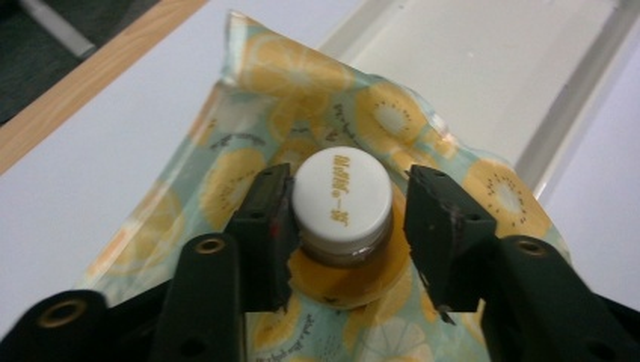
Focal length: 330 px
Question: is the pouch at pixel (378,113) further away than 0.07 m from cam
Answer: Yes.

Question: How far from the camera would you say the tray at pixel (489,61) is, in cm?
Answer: 30.9

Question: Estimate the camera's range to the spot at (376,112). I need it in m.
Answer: 0.165

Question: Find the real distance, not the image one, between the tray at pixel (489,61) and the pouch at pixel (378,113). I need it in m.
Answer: 0.210

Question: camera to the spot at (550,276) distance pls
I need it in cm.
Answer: 6.0

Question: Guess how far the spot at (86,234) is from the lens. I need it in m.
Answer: 0.267

